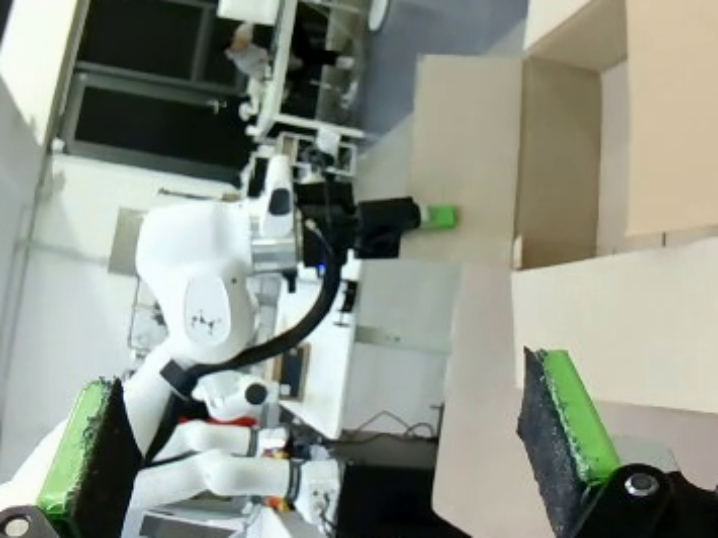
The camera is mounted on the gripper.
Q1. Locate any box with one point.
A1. (698, 96)

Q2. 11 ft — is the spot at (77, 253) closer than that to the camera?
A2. no

